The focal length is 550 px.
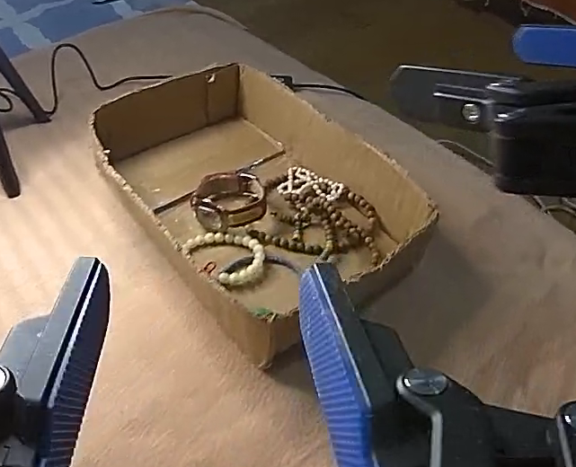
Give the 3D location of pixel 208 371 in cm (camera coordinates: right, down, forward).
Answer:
(-5.1, 9.3, 36.0)

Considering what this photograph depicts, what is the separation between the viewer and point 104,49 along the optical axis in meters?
0.656

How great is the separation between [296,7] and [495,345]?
1.436m

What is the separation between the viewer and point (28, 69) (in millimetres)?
609

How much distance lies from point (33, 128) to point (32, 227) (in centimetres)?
15.2

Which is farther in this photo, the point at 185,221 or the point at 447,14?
the point at 447,14

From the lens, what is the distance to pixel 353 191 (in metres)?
0.468

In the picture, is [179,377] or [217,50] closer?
[179,377]

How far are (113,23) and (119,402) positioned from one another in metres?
0.567

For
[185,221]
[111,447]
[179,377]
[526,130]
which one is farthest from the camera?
[185,221]

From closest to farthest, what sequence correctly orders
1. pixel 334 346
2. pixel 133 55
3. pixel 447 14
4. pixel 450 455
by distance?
pixel 450 455 < pixel 334 346 < pixel 133 55 < pixel 447 14

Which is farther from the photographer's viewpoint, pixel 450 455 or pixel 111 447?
pixel 111 447

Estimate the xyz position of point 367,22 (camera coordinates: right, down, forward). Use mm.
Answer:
(250, -610, 1541)

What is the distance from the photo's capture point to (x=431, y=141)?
574mm

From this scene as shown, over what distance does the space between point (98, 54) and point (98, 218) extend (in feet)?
0.995

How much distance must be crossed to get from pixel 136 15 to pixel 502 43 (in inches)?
46.63

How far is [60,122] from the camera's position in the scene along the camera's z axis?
538mm

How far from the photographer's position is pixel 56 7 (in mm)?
766

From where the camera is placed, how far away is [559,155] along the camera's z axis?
126mm

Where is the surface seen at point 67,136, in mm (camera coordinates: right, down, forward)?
(-222, -95, 523)

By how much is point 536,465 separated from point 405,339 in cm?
32.0

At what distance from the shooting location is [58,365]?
84mm

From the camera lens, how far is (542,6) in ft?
4.910
